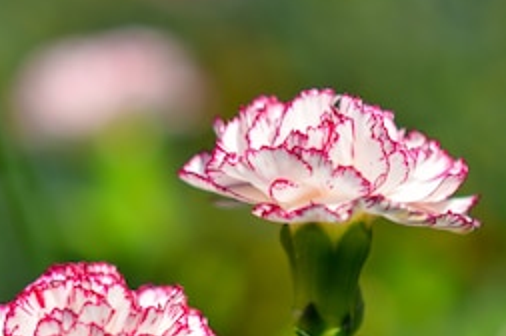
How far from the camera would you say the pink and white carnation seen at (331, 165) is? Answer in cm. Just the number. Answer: 49.9
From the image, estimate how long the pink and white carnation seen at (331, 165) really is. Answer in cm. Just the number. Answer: 5.5
